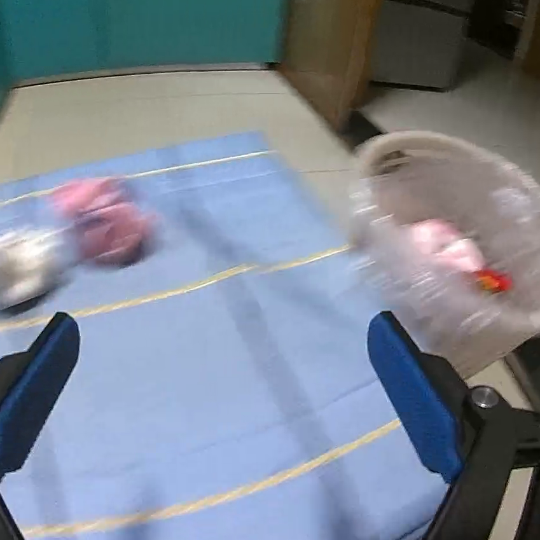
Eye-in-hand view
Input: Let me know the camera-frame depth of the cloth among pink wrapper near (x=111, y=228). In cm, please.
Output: about 31.1 cm
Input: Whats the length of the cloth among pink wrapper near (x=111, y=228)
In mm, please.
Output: about 83 mm
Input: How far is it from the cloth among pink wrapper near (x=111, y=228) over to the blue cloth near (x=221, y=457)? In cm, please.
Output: about 19.5 cm
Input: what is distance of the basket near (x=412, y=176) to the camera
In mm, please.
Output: about 411 mm
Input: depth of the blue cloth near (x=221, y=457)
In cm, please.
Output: about 21.2 cm
